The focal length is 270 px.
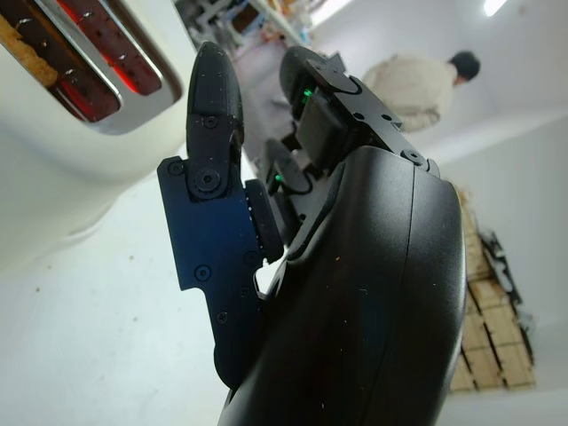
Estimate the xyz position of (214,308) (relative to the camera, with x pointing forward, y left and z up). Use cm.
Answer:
(6.9, 1.5, -2.6)

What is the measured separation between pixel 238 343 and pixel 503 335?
319.0cm

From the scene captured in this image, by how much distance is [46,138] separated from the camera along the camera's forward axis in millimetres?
92

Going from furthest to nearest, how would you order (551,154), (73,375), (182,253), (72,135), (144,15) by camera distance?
(551,154), (73,375), (144,15), (72,135), (182,253)

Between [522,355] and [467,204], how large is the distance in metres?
1.368

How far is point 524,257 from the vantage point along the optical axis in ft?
7.666

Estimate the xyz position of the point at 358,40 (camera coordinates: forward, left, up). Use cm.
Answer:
(289.5, -93.0, 182.9)

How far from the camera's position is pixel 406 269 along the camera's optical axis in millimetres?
57

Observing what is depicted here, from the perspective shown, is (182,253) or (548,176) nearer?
(182,253)

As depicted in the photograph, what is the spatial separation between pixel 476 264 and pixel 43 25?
10.104ft

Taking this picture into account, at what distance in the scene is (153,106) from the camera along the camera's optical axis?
139 mm

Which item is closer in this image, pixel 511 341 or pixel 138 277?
pixel 138 277

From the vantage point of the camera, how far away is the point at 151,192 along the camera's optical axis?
1.021ft

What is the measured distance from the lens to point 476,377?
2.458 metres

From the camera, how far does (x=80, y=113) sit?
0.395ft

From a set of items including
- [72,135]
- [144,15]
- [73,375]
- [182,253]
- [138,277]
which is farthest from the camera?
[138,277]

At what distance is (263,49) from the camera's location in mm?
2676

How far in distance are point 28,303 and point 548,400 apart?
3.677 m

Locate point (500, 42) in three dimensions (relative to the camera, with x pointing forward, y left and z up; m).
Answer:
(2.467, -2.156, 1.581)

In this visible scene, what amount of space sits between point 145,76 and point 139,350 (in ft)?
0.764

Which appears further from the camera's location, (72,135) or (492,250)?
(492,250)

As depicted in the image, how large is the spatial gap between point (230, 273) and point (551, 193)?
320.8cm

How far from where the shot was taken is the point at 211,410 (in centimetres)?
29.0
